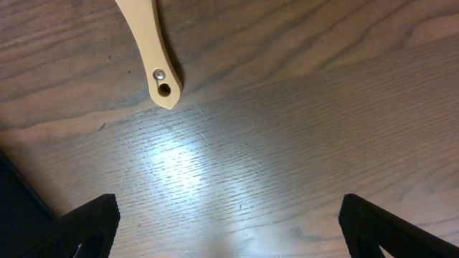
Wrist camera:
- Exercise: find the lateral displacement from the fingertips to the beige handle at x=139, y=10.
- left by 6.2 centimeters
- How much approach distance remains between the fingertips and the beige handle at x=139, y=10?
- about 10.9 centimeters
